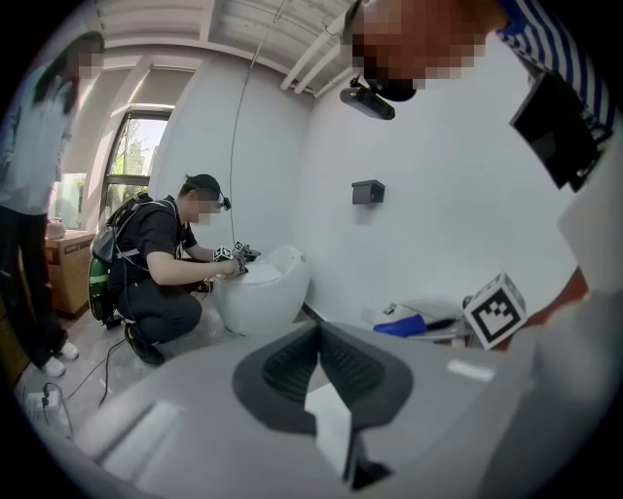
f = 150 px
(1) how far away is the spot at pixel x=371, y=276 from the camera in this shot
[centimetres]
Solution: 84.8 centimetres
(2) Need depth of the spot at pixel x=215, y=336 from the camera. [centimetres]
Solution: 79.1 centimetres
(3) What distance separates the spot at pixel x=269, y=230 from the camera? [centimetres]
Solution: 161.4 centimetres
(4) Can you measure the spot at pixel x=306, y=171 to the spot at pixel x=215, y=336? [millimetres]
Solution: 1735 millimetres
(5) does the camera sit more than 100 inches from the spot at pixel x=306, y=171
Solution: No
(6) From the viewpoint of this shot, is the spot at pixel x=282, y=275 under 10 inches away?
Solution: No
